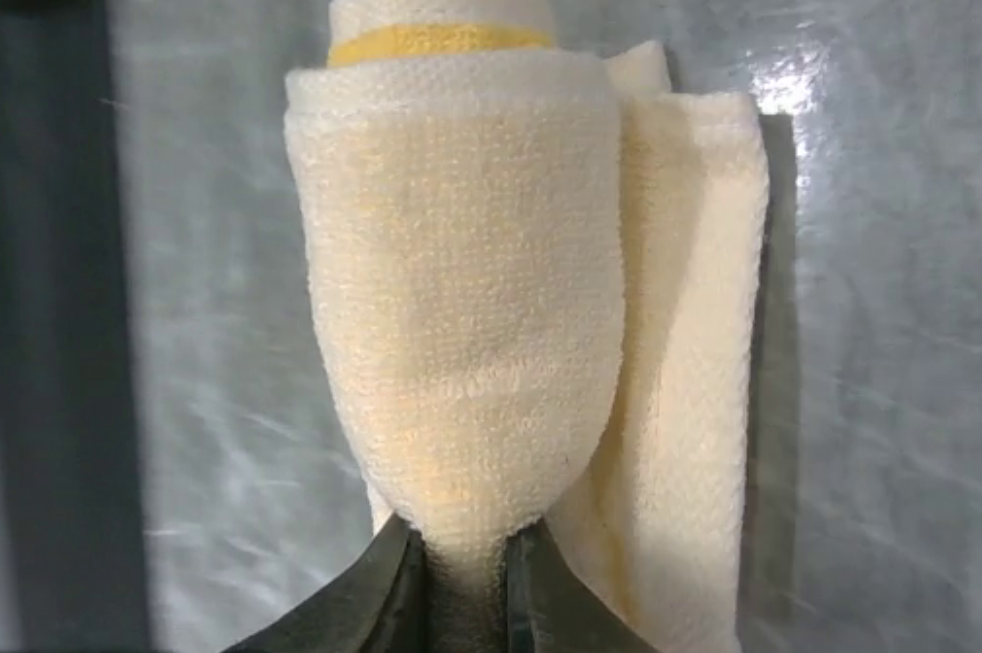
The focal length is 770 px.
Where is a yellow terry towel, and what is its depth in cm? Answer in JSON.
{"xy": [512, 195], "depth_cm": 10.6}
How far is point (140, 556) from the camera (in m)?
0.271
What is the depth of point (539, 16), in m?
0.113
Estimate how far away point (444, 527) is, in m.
0.119
